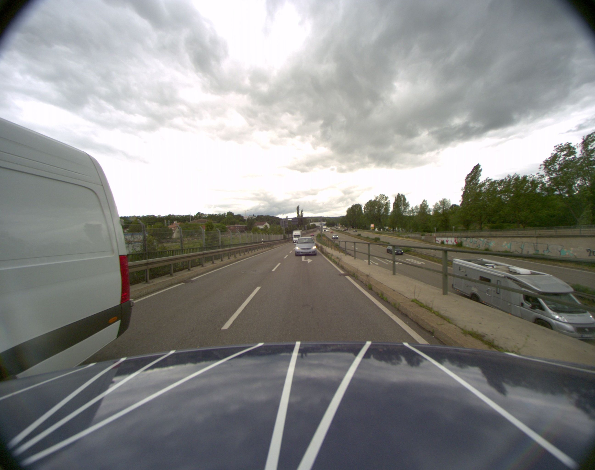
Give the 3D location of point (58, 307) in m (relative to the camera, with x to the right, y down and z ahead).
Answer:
(-2.15, 0.63, 1.87)

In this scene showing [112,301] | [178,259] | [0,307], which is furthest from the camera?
[178,259]

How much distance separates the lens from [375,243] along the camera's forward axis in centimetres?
5753

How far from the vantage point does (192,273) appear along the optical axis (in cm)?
980

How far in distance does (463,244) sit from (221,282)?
53.7 metres

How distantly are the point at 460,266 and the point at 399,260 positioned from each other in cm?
1674

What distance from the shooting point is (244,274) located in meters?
9.80

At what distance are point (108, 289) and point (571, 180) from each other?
214ft

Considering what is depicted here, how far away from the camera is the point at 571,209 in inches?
1593

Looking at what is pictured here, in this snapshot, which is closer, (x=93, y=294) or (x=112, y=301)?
(x=93, y=294)

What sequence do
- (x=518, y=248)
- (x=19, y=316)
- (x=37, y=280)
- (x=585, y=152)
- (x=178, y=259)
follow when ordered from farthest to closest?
(x=585, y=152), (x=518, y=248), (x=178, y=259), (x=37, y=280), (x=19, y=316)

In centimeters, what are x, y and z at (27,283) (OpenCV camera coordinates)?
(-219, 38, 169)

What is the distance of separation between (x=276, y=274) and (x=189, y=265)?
13.5ft

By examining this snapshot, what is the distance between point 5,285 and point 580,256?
4446 centimetres

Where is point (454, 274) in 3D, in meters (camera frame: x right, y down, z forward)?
(12.52, 3.01, 16.78)

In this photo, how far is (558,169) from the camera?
3849 centimetres

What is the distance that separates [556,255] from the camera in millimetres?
28318

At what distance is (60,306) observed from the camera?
6.20ft

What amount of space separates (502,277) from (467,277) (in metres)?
2.88

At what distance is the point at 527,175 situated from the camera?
145 ft

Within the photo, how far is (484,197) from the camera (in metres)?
44.6

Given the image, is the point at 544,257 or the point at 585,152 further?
the point at 585,152

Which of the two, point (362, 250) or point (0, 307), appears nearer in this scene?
point (0, 307)
